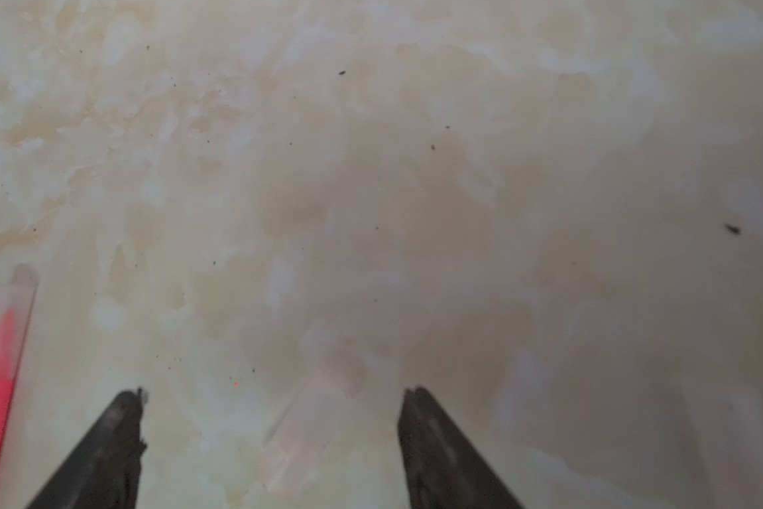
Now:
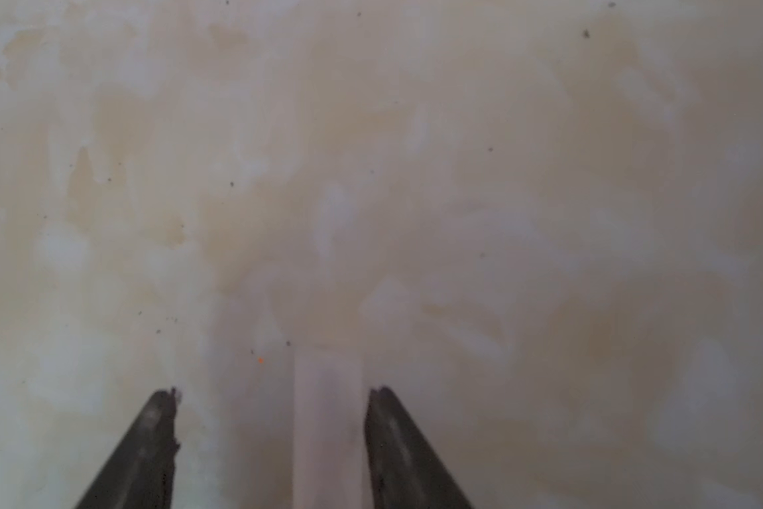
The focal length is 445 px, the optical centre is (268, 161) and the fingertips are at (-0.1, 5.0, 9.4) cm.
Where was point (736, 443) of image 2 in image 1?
[548, 421]
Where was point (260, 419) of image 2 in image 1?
[237, 425]
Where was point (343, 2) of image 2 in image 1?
[280, 136]
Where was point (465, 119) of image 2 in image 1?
[361, 209]
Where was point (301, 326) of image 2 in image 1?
[261, 358]
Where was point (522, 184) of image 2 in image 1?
[399, 250]
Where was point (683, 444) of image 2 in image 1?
[513, 424]
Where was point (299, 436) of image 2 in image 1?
[263, 436]
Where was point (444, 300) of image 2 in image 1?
[353, 334]
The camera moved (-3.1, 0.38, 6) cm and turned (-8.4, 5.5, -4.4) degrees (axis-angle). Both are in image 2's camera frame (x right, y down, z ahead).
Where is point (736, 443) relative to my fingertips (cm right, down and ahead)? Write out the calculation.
Match in image 1: (548, 421)
Lens distortion: small
Corrected for the turn = (548, 421) rotated by (8.4, -5.5, 4.4) degrees = (459, 346)
Disparity in x = 459 − 736 = -277 px
Pixels from centre = 459 − 268 = 191 px
Depth = (focal length × move right − pixels from centre × move ahead) ÷ disparity = (445 × (-3.1) − 191 × 6) ÷ (-277) = (-1379.5 − 1146) ÷ (-277) = -2525.5 ÷ (-277) = 9.1 cm
Right of the camera ≈ 9.7 cm
Down from the camera ≈ 5.4 cm
From the fingertips = (right, down, depth) − fingertips = (9.7, 5.4, 9.1) − (-0.1, 5.0, 9.4) = (9.8, 0.4, -0.3) cm
Between the fingers? no
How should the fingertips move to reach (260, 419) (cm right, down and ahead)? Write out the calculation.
Match in image 1: (237, 425)
Lens distortion: small
Corrected for the turn = (237, 425) rotated by (8.4, -5.5, 4.4) degrees = (181, 342)
Disparity in x = 181 − 260 = -79 px
Pixels from centre = 181 − 268 = -87 px
Depth = (focal length × move right − pixels from centre × move ahead) ÷ disparity = (445 × (-3.1) − (-87) × 6) ÷ (-79) = (-1379.5 − (-522)) ÷ (-79) = -857.5 ÷ (-79) = 10.9 cm
Right of the camera ≈ -0.2 cm
Down from the camera ≈ 5.9 cm
From the fingertips = (right, down, depth) − fingertips = (-0.2, 5.9, 10.9) − (-0.1, 5.0, 9.4) = (-0.1, 0.9, 1.5) cm
Between the fingers? maybe
